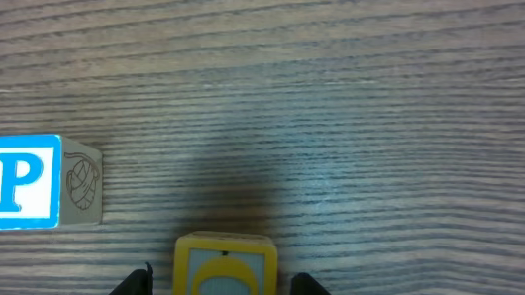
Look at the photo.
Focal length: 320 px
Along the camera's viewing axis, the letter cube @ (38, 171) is 10.0 cm out.
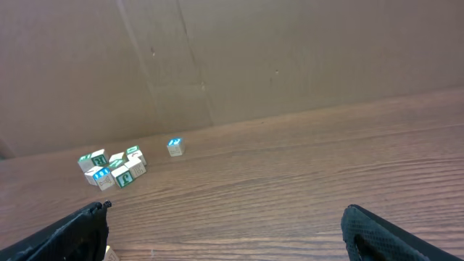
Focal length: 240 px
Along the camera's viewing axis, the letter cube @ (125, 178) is 48.2 cm out.
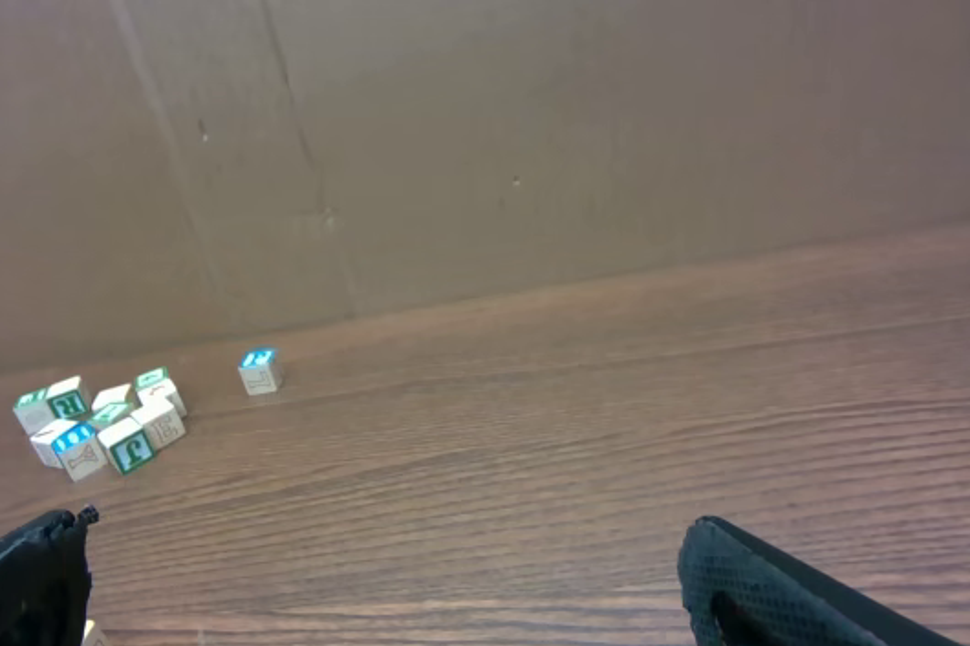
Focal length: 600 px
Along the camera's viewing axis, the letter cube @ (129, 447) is 48.1 cm out.
